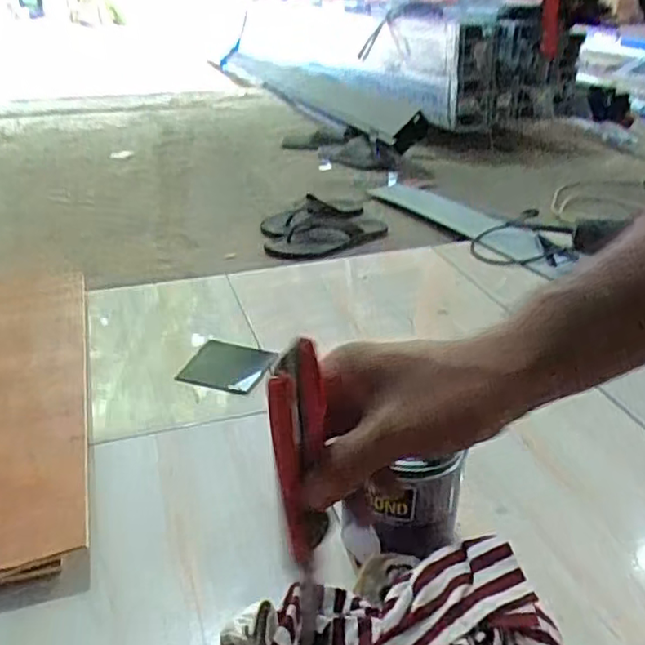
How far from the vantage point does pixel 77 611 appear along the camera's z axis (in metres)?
0.545

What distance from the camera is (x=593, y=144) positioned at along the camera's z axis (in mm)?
2082

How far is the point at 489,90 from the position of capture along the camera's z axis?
1.841 meters

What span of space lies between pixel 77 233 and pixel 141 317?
371 mm

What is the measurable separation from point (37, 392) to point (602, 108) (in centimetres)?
174.3

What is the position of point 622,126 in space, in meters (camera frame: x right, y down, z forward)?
(1.029, -0.674, 2.170)

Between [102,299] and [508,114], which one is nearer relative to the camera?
[102,299]

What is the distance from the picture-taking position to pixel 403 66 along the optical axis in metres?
2.298

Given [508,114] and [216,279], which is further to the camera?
[508,114]

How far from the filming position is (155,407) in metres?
0.767

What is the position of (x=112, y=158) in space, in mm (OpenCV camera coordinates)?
(-626, -487, 1882)

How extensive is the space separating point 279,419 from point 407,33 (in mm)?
2207

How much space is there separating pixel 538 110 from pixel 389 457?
74.14 inches

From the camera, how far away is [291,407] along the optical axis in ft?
1.005

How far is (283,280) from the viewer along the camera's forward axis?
3.929 ft

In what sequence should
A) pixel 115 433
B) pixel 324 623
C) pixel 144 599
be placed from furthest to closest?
pixel 115 433 → pixel 144 599 → pixel 324 623

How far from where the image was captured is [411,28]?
222.1 centimetres

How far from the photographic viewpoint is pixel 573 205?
1.448 m

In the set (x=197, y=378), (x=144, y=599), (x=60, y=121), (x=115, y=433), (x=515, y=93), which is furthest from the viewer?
(x=60, y=121)

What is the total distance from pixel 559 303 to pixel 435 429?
0.094 metres

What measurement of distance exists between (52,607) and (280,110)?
2.291 meters

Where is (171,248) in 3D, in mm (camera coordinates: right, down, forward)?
(-297, -146, 1246)

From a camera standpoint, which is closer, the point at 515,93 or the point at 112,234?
the point at 112,234
